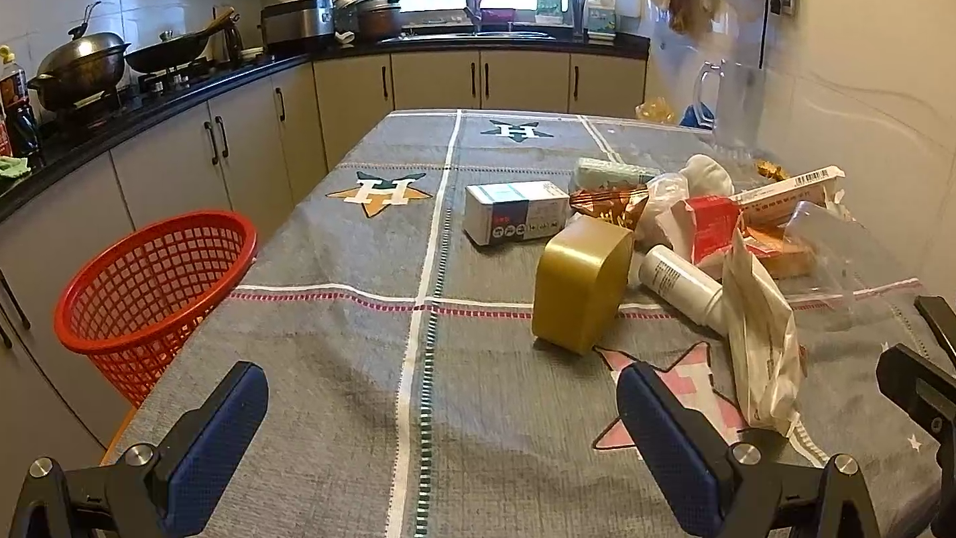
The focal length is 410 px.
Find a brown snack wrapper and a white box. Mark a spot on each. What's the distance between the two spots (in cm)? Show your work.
Brown snack wrapper: at (615, 206), depth ≈ 23.6 cm
White box: at (499, 212), depth ≈ 29.5 cm
Difference in the image plane ≈ 6.4 cm
Depth difference = 29.5 - 23.6 = 5.9 cm
Straight-line distance = √(difference in the image plane² + depth difference²) = √(6.4² + 5.9²) = 8.7 cm
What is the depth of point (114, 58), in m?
0.761
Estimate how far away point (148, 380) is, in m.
0.230
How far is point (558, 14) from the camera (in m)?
1.866
